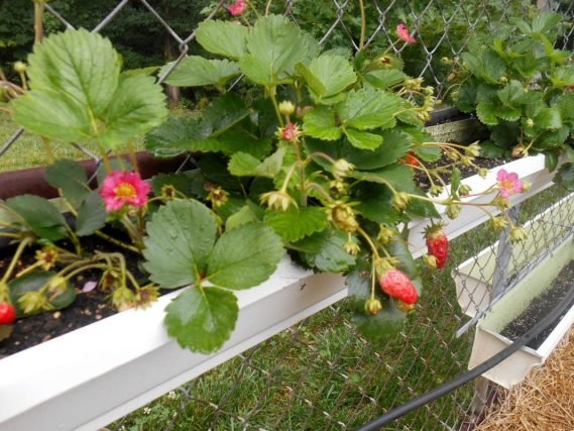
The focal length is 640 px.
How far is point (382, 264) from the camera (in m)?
0.414
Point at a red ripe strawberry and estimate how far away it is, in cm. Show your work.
Location: (437, 244)
Edges: (433, 225), (442, 266)
Size in the image = √((442 - 433)² + (266 - 225)²) = 42 px
True size ≈ 3.2 cm
Distance from the camera = focal length · true size / size in the image = 640 · 3.2 / 42 = 48.8 cm
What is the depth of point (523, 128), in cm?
72.1
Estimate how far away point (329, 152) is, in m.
0.445
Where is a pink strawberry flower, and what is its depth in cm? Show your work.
Location: (124, 190)
Edges: (99, 193), (150, 188)
Size in the image = √((150 - 99)² + (193 - 188)²) = 51 px
True size ≈ 2.7 cm
Distance from the camera = focal length · true size / size in the image = 640 · 2.7 / 51 = 33.9 cm
